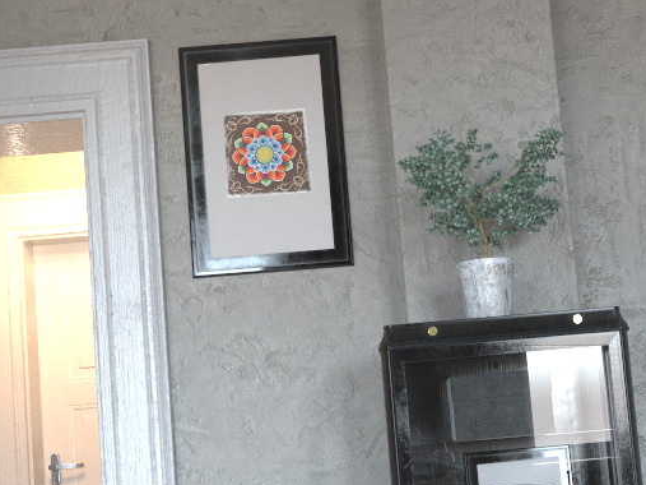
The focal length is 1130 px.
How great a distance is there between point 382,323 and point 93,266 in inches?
33.1

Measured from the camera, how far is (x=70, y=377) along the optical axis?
5.24 meters

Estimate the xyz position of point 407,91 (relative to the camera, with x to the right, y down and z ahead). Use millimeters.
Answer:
(231, -411, 3097)

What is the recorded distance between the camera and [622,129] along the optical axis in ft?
10.6

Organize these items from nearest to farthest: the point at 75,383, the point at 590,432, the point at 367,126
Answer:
1. the point at 590,432
2. the point at 367,126
3. the point at 75,383

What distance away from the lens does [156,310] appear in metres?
3.23

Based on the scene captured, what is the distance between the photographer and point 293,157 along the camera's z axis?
3.29m

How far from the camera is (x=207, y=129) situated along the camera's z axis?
10.9 feet

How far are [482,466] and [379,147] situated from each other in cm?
111

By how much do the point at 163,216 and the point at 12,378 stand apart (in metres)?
2.11

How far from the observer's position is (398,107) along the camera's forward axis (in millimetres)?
3091

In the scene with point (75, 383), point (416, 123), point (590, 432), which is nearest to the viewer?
point (590, 432)

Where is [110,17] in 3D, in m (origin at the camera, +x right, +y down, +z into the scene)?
(-0.61, -0.65, 3.40)

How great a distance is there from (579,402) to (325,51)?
1351 millimetres

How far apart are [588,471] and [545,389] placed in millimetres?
207

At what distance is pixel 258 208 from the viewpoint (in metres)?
3.27

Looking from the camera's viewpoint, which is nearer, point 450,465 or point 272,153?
point 450,465

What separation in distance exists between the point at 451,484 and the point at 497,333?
0.36m

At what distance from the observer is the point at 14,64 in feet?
11.1

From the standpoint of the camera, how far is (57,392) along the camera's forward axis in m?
5.23

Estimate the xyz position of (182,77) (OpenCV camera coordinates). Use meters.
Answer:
(-0.40, -0.47, 3.34)

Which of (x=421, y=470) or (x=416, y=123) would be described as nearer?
(x=421, y=470)
